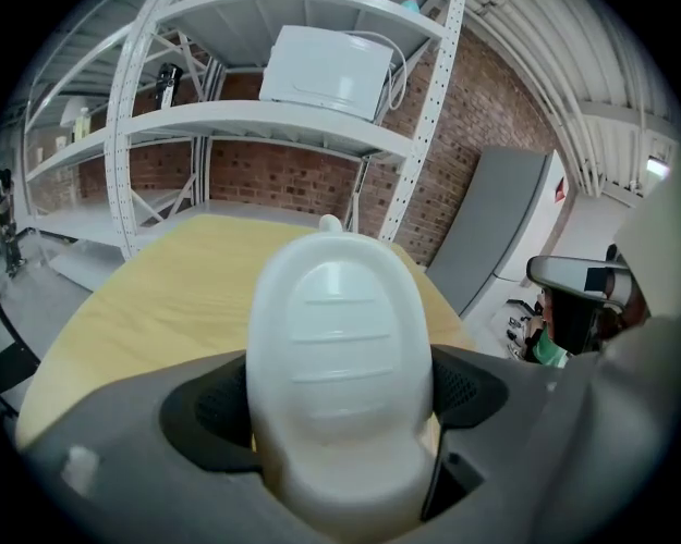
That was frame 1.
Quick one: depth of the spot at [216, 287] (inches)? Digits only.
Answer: 7.7
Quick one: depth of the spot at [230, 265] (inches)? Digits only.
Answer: 9.3
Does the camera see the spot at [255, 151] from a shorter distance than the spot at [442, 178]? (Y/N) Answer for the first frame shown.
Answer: Y
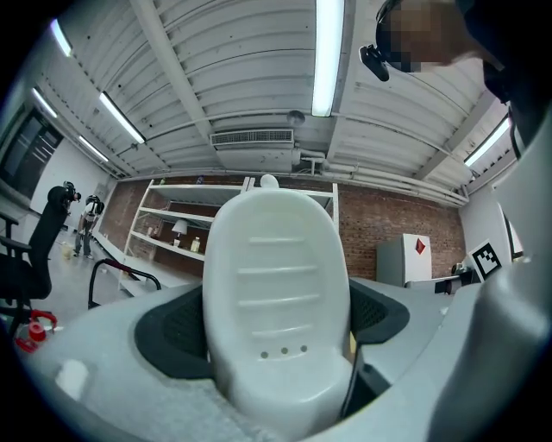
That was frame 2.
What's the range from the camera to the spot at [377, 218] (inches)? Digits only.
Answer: 70.7
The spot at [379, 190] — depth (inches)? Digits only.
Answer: 77.2
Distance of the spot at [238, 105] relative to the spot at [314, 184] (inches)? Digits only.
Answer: 64.3
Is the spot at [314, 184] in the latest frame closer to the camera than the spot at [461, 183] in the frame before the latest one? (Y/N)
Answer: N
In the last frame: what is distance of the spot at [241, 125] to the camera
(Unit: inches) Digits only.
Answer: 65.9
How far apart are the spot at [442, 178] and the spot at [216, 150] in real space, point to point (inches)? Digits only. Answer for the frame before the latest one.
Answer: 60.3
